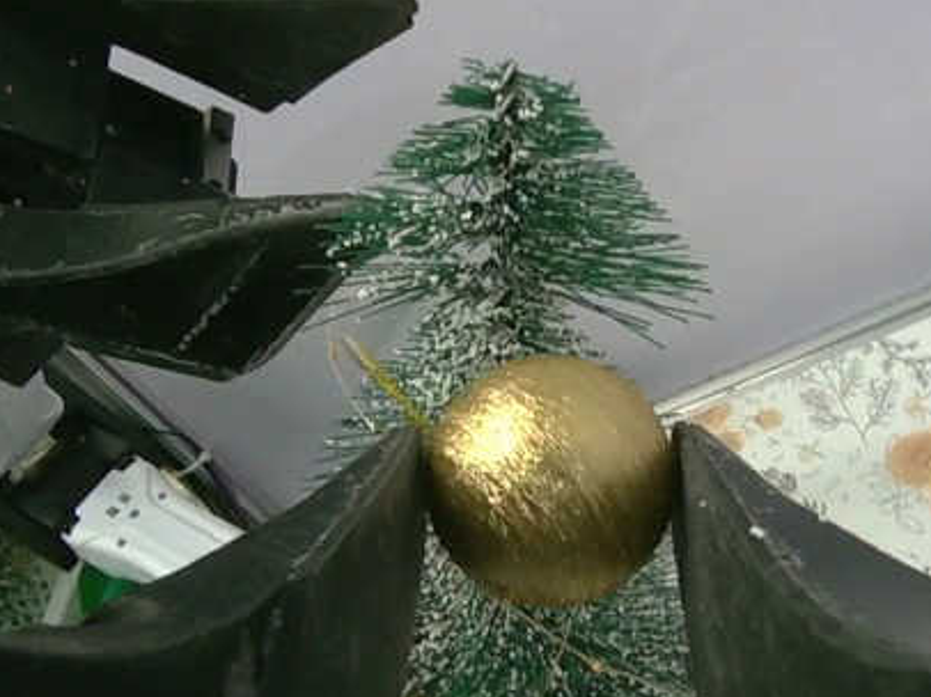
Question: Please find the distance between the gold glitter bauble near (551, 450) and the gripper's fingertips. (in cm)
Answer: 1.5 centimeters.

